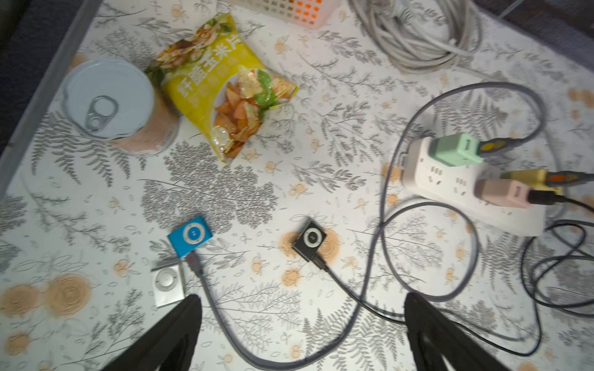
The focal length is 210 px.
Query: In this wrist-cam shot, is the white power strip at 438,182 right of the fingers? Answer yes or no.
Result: Yes.
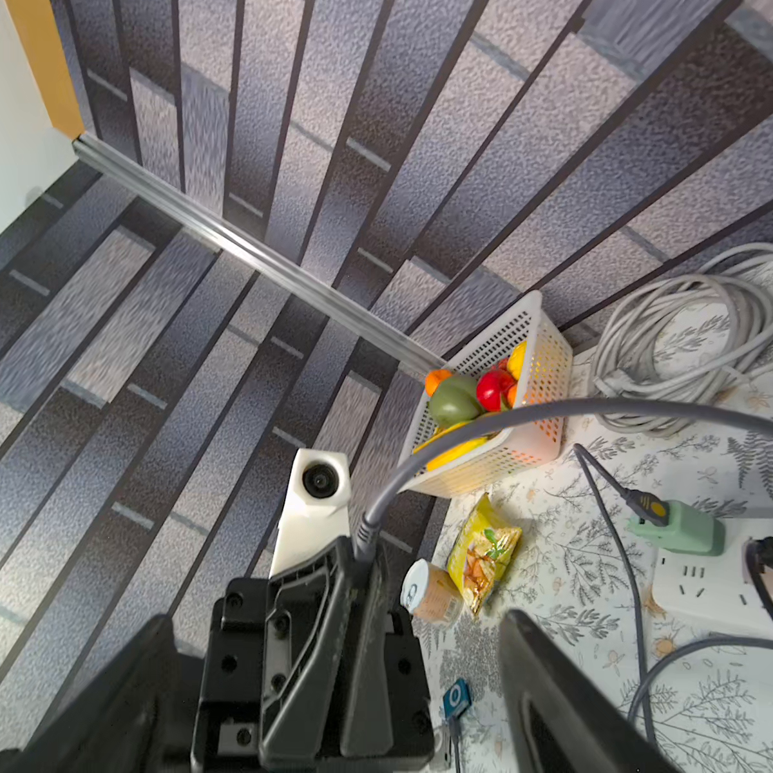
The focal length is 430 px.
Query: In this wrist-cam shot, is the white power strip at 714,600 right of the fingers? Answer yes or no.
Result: Yes.
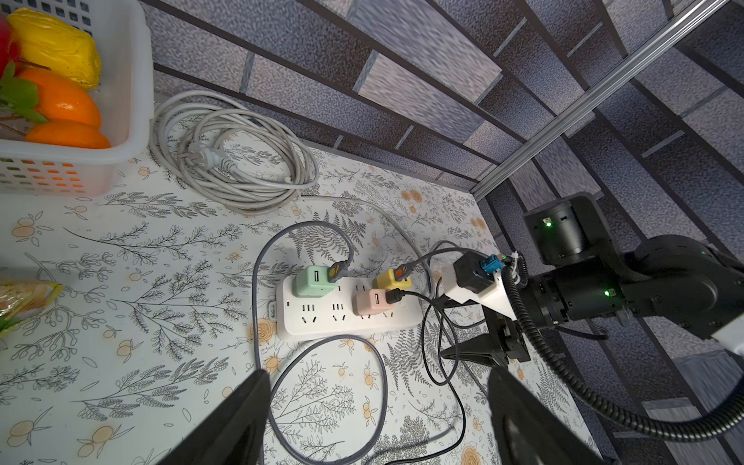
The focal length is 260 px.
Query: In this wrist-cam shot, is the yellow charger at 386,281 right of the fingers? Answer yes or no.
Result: Yes.
